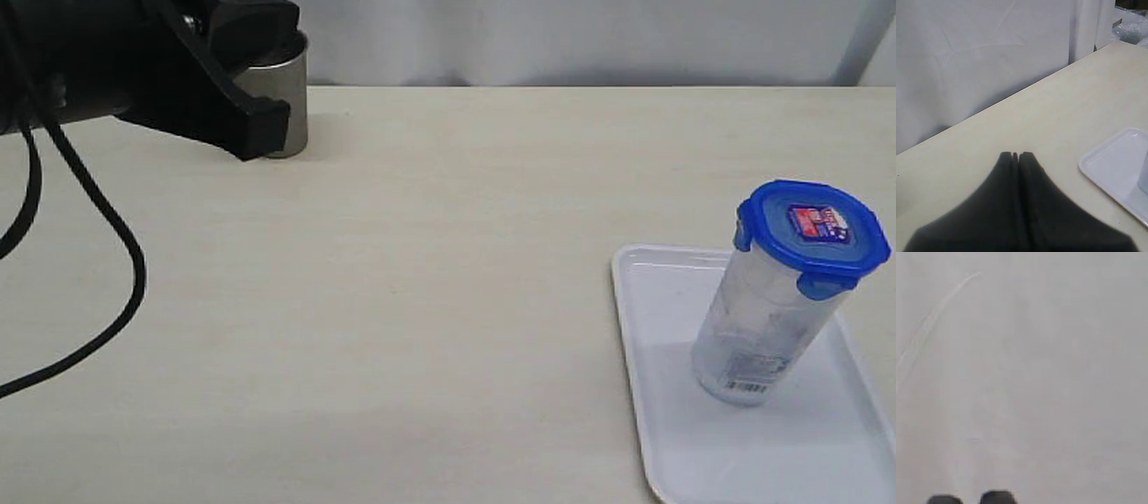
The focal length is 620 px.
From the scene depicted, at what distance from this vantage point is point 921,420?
84.1 cm

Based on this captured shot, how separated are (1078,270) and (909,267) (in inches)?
8.83

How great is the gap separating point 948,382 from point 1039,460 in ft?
0.526

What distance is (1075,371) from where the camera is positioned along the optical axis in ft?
2.707

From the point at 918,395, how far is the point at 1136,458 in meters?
0.299

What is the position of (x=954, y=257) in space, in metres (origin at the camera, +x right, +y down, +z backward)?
(-0.090, -0.161, -0.832)

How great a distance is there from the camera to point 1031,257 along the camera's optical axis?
2.710ft

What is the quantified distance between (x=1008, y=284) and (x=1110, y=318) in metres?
0.139

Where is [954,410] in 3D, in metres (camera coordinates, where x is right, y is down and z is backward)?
(-0.091, 0.044, -0.837)

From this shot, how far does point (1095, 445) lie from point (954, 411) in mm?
192

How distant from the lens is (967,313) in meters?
0.832

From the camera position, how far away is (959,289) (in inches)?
32.76

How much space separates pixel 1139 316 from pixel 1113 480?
0.701 ft

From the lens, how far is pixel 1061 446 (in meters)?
0.829

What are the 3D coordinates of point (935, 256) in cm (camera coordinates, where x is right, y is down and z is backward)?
(-11.6, -16.4, -83.3)

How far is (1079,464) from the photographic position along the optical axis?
2.719ft

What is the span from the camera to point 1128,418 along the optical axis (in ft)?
2.698

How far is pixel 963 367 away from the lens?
2.736ft
